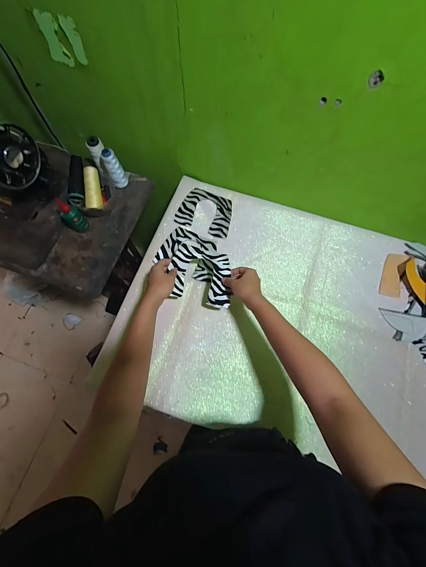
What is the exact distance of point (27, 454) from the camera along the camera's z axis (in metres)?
1.20

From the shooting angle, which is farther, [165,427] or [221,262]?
[165,427]

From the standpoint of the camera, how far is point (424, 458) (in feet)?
1.67

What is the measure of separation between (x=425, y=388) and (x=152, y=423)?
42.96 inches

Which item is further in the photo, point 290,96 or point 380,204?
point 380,204

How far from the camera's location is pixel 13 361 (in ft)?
4.24

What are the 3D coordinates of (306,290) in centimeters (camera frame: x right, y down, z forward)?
(24.0, 1.8, 62.4)

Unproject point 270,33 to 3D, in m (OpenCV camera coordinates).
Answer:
(0.088, -0.381, 0.372)

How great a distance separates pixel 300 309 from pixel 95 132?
0.76 m

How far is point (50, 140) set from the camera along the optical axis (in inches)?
32.46

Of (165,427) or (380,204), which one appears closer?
(380,204)

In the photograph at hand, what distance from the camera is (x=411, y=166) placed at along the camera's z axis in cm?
50.5

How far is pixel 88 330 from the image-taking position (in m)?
1.33

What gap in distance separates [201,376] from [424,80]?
65.6cm

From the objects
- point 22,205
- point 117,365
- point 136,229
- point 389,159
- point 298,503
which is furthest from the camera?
point 136,229

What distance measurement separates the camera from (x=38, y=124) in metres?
0.77

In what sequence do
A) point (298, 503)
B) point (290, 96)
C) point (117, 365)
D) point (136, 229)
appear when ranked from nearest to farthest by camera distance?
1. point (298, 503)
2. point (117, 365)
3. point (290, 96)
4. point (136, 229)

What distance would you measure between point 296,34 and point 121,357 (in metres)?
0.57

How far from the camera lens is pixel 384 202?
1.971 feet

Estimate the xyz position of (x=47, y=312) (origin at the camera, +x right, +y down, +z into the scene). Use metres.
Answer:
(-0.931, 0.164, 1.374)

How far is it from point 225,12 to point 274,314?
47.7 cm

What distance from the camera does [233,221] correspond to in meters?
0.68

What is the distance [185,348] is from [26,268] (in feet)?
1.53
